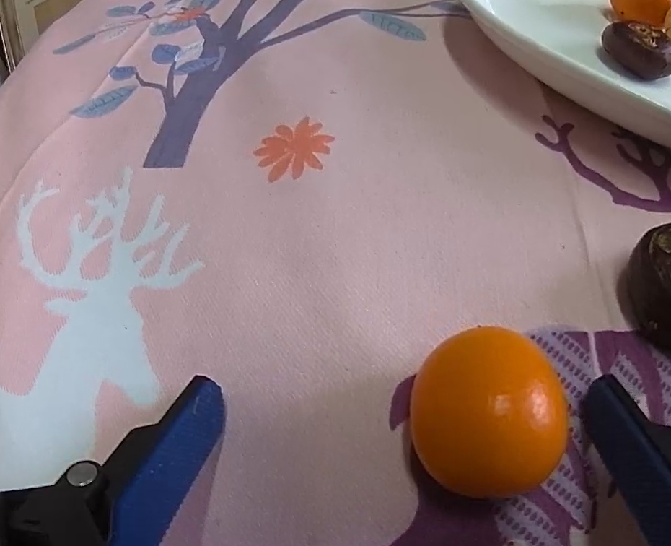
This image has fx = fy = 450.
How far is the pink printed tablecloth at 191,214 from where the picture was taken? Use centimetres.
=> 16.4 centimetres.
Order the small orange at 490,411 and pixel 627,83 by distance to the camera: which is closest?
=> The small orange at 490,411.
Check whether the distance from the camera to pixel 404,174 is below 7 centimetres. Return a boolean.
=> False
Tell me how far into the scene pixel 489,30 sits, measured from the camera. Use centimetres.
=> 16.3 centimetres.
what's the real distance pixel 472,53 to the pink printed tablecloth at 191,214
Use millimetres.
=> 157 millimetres.
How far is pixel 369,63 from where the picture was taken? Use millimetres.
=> 201 millimetres.
